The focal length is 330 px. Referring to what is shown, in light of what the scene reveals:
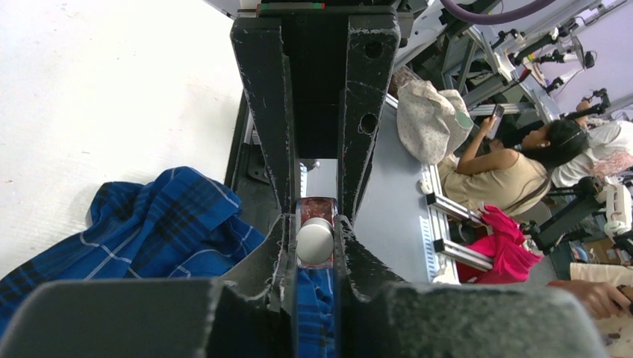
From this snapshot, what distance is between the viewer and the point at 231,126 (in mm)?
520

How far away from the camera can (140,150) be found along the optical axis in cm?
41.2

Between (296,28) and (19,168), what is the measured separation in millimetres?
353

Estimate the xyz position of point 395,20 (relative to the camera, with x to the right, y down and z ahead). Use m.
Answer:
(0.031, -0.067, 0.133)

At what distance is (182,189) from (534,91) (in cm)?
308.8

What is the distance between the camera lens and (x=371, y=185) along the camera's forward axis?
0.698 meters

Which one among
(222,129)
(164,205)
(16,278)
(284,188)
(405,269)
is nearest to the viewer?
(284,188)

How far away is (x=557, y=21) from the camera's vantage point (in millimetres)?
2142

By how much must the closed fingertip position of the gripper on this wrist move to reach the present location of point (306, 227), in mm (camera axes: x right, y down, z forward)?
(-4, -1, -27)

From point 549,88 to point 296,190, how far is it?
354.6 centimetres

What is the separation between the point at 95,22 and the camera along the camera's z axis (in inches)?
17.30

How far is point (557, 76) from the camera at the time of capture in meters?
2.884

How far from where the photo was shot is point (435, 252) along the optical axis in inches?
29.53

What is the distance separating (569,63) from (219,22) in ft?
10.983

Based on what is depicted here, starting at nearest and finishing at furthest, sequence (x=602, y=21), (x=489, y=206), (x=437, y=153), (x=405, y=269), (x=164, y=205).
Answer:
(x=164, y=205) → (x=405, y=269) → (x=437, y=153) → (x=489, y=206) → (x=602, y=21)

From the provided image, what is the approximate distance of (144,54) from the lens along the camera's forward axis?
1.536 feet

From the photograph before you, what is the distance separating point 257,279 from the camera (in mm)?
76

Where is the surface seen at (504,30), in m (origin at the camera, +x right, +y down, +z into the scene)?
(1.249, -1.027, 2.177)

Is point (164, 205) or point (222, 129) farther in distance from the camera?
point (222, 129)

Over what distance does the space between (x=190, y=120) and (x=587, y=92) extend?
3410mm

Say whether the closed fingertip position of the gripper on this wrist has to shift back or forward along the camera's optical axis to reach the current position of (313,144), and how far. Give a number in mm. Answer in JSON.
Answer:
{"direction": "forward", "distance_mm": 47}

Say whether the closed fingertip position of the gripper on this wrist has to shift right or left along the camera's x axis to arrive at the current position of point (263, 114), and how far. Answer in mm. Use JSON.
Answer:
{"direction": "left", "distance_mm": 25}

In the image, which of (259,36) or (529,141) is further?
(529,141)

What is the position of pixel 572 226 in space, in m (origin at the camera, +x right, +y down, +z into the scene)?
(0.729, 0.128, 0.927)

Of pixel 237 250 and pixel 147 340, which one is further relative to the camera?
pixel 237 250

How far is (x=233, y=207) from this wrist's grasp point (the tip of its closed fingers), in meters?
0.244

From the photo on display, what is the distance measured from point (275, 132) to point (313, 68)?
0.117 ft
